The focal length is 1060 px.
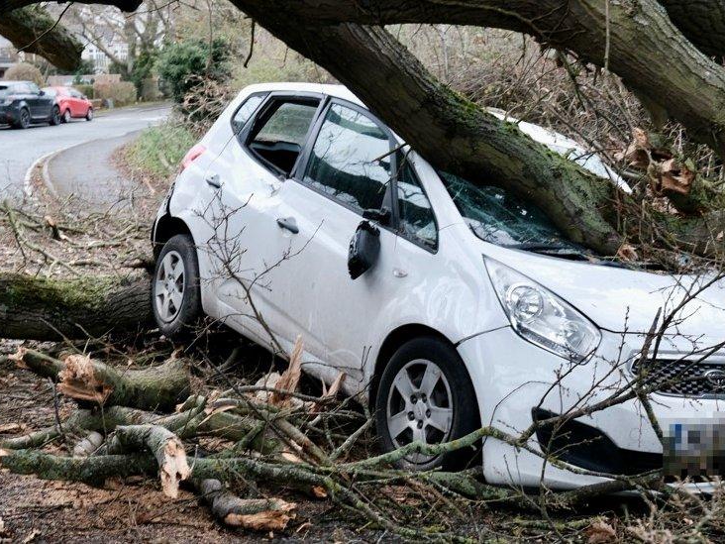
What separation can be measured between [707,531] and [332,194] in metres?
2.67

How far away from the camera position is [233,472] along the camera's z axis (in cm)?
451

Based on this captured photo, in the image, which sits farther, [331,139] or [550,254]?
[331,139]

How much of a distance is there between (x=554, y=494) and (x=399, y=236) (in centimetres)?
159

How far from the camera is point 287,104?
6.91 meters

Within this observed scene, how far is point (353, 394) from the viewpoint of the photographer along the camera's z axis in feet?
17.3

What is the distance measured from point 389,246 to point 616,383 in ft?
4.99

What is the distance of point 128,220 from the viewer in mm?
11214

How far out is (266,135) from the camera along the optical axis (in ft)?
22.7

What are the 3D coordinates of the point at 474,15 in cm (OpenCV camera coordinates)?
(50, -115, 477)

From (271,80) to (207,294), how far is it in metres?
11.4

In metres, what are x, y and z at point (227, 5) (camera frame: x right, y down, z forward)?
(-2.11, -4.16, 16.62)

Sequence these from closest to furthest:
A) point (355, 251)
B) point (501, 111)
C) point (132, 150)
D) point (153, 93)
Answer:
point (355, 251) → point (501, 111) → point (132, 150) → point (153, 93)

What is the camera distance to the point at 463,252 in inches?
198

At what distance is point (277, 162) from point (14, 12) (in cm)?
209

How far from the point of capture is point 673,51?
4596mm

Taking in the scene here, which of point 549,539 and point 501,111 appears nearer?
point 549,539

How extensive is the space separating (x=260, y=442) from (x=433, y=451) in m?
0.84

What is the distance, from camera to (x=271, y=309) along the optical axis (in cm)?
622

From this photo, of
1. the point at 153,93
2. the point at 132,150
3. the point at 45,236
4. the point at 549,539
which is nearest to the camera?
the point at 549,539

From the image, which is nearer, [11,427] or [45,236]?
[11,427]

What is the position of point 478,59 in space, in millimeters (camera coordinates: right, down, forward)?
(1319, -2402, 12065)

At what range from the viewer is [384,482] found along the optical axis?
4563mm
